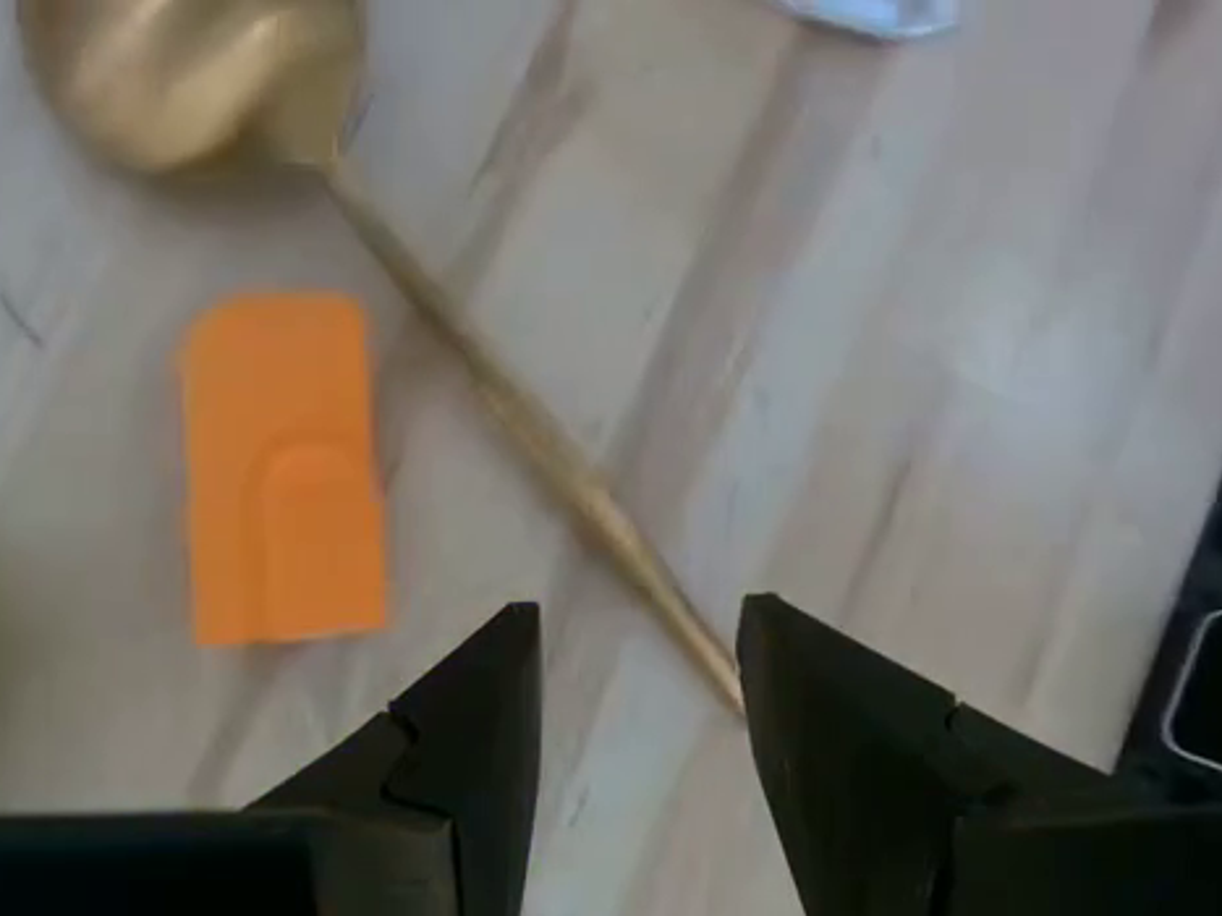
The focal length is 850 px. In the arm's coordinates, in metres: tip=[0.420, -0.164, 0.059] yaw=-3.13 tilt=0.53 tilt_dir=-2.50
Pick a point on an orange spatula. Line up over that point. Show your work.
Orange spatula: pixel (278, 469)
Spot straight below the gripper: (475, 565)
Offset right in the image ~ -0.037 m
Offset up in the image ~ 0.019 m
Image right, in the arm's axes = (cos(yaw), sin(yaw)) = (cos(-3.13), sin(-3.13)) = (-1.000, -0.012)
Image up, in the arm's axes = (-sin(yaw), cos(yaw)) = (0.012, -1.000)
Move = offset right * image right + offset up * image up = -0.037 * (-1.000, -0.012) + 0.019 * (0.012, -1.000) = (0.037, -0.019) m
New position = tip + move = (0.420, -0.164) + (0.037, -0.019) = (0.457, -0.183) m
Distance to move = sqrt(0.037**2 + (-0.019)**2) = 0.042 m
Lined up before moving (within 0.02 m)? 0.042 >= 0.02, so no
